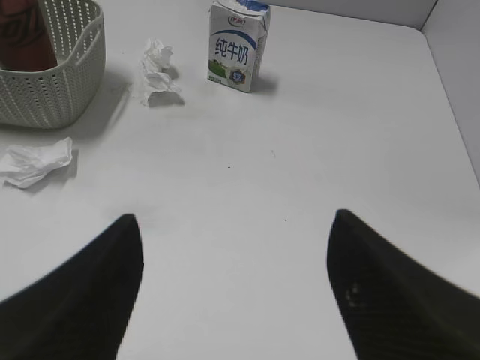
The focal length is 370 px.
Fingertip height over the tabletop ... 21.3 cm
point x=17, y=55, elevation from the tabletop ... 7.8 cm
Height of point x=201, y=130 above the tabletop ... 0.0 cm
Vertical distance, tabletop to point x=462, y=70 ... 3.7 cm
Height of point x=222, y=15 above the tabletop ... 9.3 cm
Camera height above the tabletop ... 32.4 cm
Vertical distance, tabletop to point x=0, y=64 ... 6.2 cm
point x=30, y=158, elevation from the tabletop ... 1.9 cm
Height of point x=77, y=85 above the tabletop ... 5.5 cm
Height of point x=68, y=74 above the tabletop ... 7.8 cm
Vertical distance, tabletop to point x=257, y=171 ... 0.0 cm
